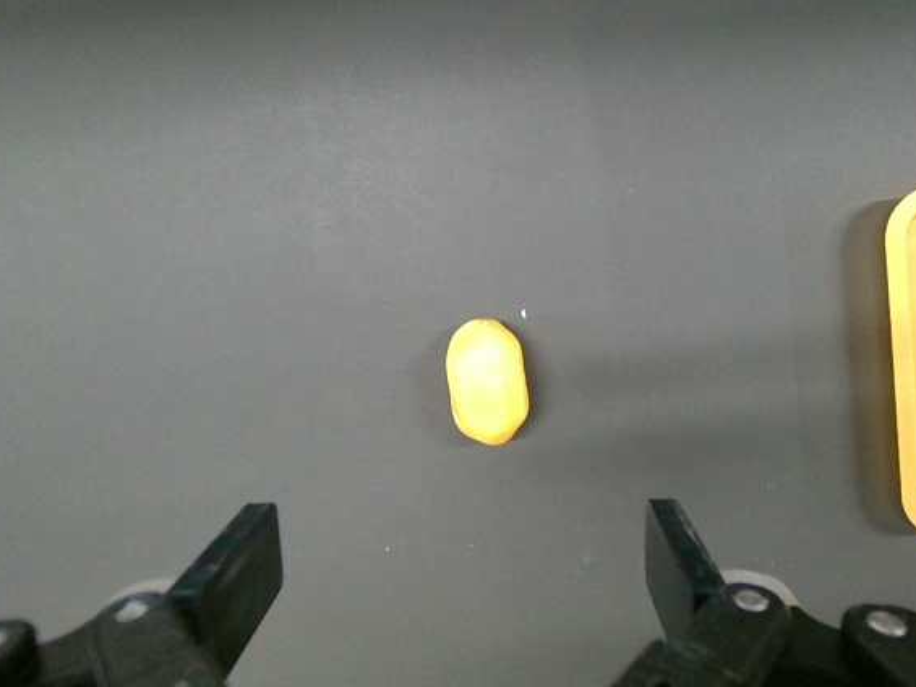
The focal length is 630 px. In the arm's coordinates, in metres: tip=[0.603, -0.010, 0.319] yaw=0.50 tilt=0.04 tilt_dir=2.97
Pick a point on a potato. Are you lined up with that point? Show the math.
Potato: at (487, 383)
Where the gripper would land: (502, 368)
Gap right in the image: about -0.010 m
Gap up in the image: about -0.010 m
Image right, in the arm's axes = (cos(yaw), sin(yaw)) = (cos(0.50), sin(0.50)) = (0.878, 0.479)
Image up, in the arm's axes = (-sin(yaw), cos(yaw)) = (-0.479, 0.878)
Move = gap right * image right + gap up * image up = -0.010 * (0.878, 0.479) + (-0.010) * (-0.479, 0.878) = (-0.004, -0.014) m
New position = tip + move = (0.603, -0.010) + (-0.004, -0.014) = (0.599, -0.024) m
Distance to move = sqrt((-0.004)^2 + (-0.014)^2) = 0.015 m
Lined up (within 0.02 m)? 0.015 < 0.02, so yes
